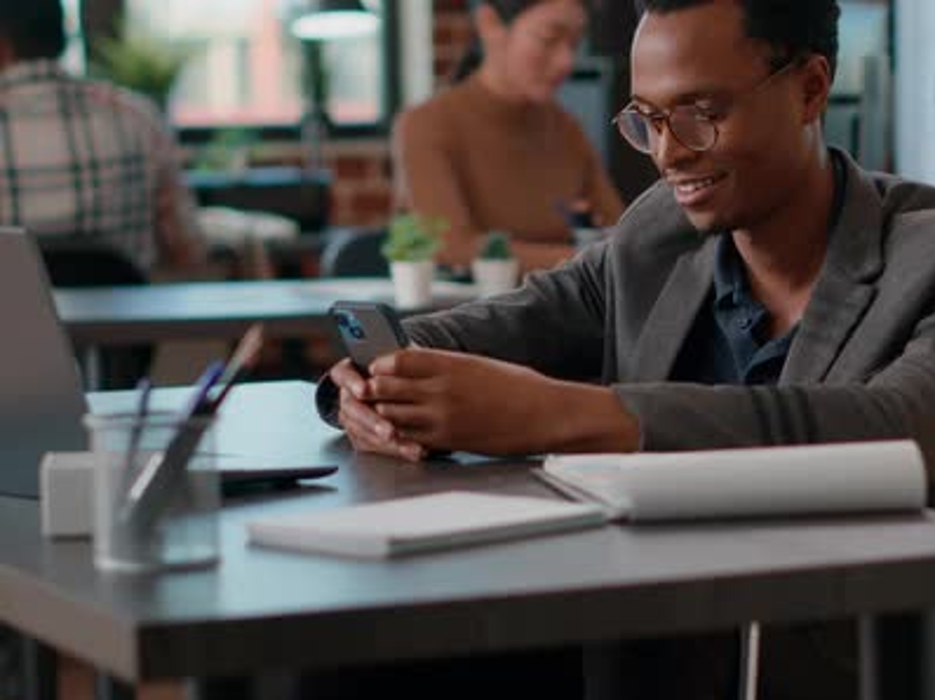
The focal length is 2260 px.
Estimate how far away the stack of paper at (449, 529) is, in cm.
144.1
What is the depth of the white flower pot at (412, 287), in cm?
375.8
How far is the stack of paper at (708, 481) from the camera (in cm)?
150.8
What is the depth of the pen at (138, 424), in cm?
136.6
